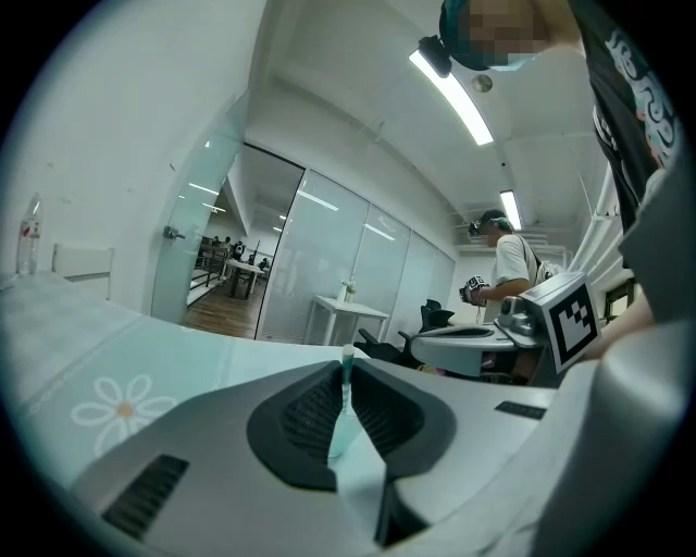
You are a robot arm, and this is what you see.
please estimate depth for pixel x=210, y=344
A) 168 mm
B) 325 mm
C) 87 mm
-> B) 325 mm
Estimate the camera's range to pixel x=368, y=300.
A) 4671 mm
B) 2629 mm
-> B) 2629 mm
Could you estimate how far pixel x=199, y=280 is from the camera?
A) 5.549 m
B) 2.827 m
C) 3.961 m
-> B) 2.827 m
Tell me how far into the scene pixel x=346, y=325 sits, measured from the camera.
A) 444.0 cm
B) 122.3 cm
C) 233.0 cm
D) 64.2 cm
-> C) 233.0 cm
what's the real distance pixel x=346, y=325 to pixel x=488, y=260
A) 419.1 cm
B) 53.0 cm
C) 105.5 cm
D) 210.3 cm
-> A) 419.1 cm
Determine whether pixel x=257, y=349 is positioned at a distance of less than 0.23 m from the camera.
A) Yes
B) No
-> B) No
